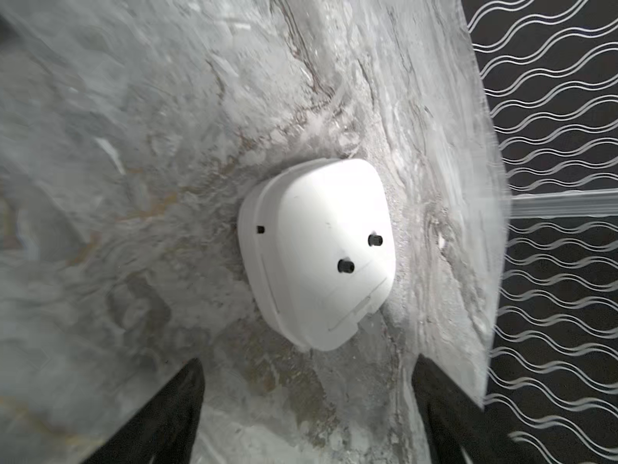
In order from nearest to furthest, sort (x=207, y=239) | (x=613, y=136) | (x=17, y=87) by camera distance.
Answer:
(x=17, y=87) < (x=207, y=239) < (x=613, y=136)

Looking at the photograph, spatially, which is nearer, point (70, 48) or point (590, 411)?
point (70, 48)

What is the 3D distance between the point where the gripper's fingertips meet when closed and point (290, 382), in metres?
0.083

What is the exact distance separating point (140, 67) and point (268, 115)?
0.065 m

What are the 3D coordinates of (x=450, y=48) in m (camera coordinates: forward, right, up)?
(0.381, 0.213, 0.257)

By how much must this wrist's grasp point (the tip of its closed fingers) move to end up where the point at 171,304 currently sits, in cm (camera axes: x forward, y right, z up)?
(2.2, -6.4, 1.9)

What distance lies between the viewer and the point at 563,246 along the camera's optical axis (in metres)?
0.523

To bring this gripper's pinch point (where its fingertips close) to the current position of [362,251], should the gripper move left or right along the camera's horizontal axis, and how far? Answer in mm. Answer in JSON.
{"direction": "right", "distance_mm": 28}

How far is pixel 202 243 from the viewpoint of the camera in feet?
0.418

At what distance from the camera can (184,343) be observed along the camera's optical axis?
0.400 ft

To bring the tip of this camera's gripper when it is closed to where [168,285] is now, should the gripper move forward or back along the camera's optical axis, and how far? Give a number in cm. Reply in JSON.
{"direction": "forward", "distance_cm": 2.1}

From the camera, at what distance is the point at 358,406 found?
8.62 inches

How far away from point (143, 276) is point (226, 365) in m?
0.060

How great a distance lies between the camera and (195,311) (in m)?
0.126

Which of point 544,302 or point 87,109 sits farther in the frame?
point 544,302

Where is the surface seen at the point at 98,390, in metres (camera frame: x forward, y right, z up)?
(0.101, -0.080, -0.056)

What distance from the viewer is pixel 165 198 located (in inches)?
4.57

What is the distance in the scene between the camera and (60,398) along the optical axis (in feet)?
0.307

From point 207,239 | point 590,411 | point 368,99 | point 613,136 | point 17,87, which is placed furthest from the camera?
point 613,136

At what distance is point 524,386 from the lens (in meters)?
0.450

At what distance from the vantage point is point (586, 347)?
16.87 inches

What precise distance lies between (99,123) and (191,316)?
84 mm

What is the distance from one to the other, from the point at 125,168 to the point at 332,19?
180mm

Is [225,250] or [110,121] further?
[225,250]

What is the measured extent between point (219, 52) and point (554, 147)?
700 mm

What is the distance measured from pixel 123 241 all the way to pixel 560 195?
806mm

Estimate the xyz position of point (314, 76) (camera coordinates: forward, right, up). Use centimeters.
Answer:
(18.1, 0.4, 10.2)
